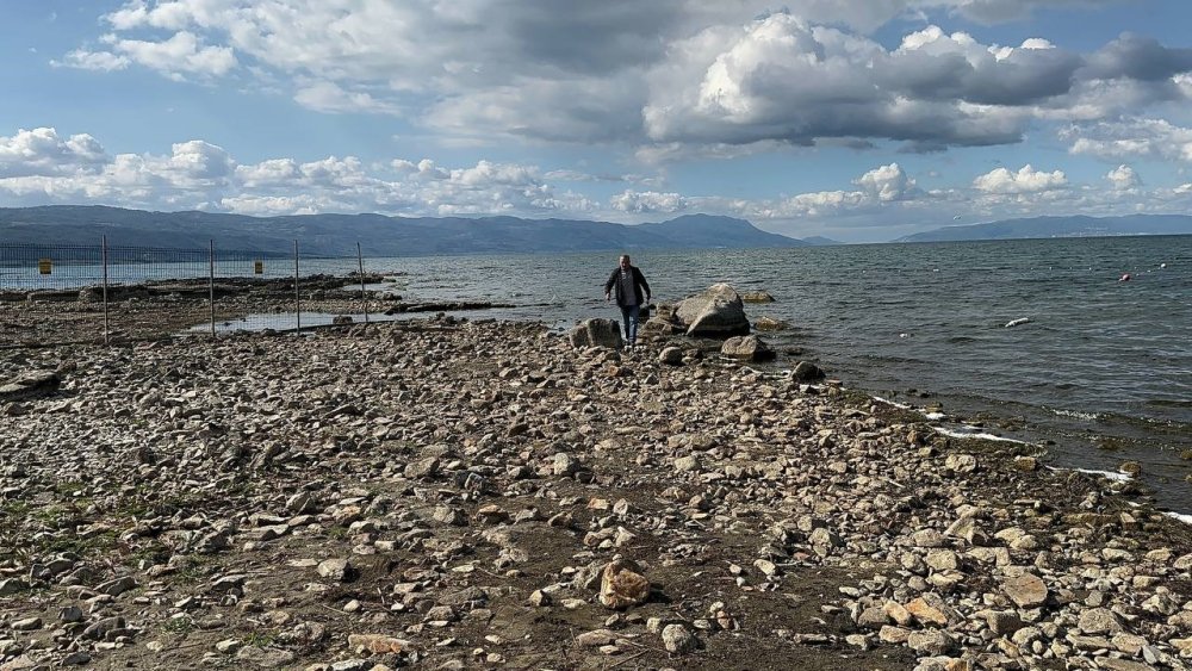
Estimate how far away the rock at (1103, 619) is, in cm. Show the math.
Opposite edges: (1077, 623), (1121, 620)
Actual span ≈ 36.9 cm
Apparent span = √((1121 - 1077)² + (623 - 620)²) = 44 px
Focal length ≈ 710 px
Depth = focal length × actual span / apparent span = 710 × 36.9 / 44 = 595.4 cm
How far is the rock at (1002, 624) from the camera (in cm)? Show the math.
Opposite edges: (986, 622), (1023, 622)
Actual span ≈ 30.0 cm
Apparent span = 1023 - 986 = 37 px
Depth = focal length × actual span / apparent span = 710 × 30.0 / 37 = 575.7 cm
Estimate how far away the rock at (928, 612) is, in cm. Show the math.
Opposite edges: (912, 598), (943, 626)
Actual span ≈ 34.4 cm
Apparent span = √((943 - 912)² + (626 - 598)²) = 42 px
Depth = focal length × actual span / apparent span = 710 × 34.4 / 42 = 581.5 cm
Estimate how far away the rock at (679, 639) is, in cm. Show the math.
Opposite edges: (660, 639), (698, 639)
Actual span ≈ 28.0 cm
Apparent span = 698 - 660 = 38 px
Depth = focal length × actual span / apparent span = 710 × 28.0 / 38 = 523.2 cm
